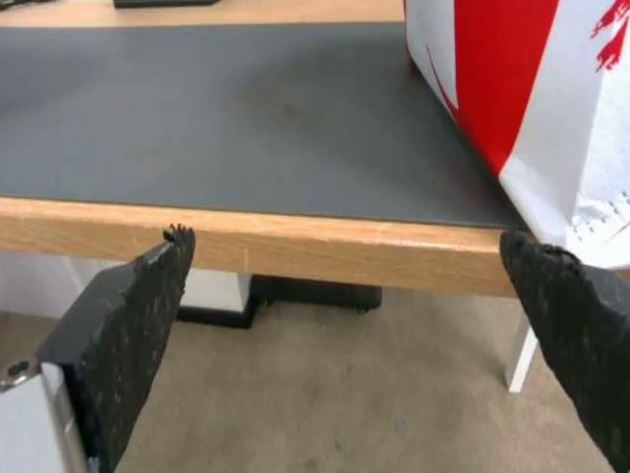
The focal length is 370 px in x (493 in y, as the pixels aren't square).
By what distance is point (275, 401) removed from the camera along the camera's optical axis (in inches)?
41.21

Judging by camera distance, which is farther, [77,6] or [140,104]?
[77,6]

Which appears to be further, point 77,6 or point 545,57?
point 77,6

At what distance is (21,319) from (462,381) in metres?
1.489

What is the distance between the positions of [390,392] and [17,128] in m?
0.940

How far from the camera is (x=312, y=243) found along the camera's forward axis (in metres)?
0.213

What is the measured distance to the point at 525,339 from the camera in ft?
3.071

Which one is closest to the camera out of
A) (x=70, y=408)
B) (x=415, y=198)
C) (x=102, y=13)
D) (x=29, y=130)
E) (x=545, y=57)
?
(x=70, y=408)

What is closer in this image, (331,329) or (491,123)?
(491,123)

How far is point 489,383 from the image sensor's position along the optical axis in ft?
3.390

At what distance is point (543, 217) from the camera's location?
167 millimetres

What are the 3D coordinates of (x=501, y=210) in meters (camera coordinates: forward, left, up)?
(0.214, -0.109, 0.012)

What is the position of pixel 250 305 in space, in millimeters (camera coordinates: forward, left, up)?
(1242, 215, -173)

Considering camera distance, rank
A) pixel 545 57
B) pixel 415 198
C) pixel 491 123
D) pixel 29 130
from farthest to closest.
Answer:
pixel 29 130
pixel 415 198
pixel 491 123
pixel 545 57

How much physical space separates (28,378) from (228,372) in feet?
3.637

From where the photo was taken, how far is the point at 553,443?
91.2cm

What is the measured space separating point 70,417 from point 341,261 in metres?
0.157

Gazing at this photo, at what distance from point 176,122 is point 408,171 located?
0.651 ft

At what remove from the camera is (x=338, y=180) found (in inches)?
9.54

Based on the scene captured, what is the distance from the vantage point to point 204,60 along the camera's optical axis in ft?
1.417

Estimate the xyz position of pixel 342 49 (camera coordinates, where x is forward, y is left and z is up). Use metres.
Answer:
(0.433, -0.032, 0.164)

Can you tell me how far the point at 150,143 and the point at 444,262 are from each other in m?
0.230

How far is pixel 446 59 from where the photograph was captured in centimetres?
22.3
